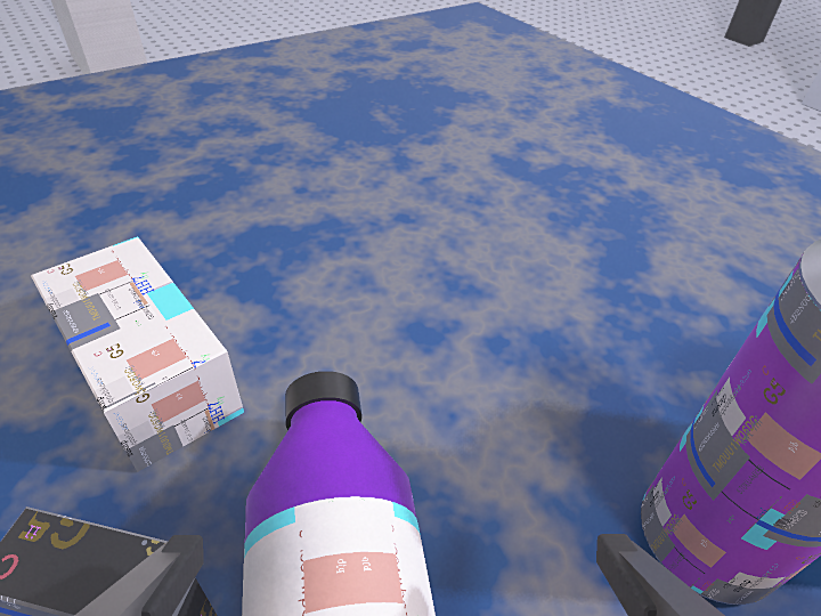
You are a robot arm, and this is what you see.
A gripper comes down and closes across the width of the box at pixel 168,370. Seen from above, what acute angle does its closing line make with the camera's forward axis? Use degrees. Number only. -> 50
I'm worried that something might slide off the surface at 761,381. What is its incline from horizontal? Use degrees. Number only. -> 90
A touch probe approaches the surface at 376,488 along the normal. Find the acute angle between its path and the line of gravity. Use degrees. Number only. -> 32
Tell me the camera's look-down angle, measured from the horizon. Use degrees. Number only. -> 44
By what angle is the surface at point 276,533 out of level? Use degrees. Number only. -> 34
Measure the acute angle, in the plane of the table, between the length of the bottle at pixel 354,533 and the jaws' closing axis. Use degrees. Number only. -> 81
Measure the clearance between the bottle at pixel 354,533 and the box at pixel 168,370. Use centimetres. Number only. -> 2.7
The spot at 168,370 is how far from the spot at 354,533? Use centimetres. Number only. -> 10.5
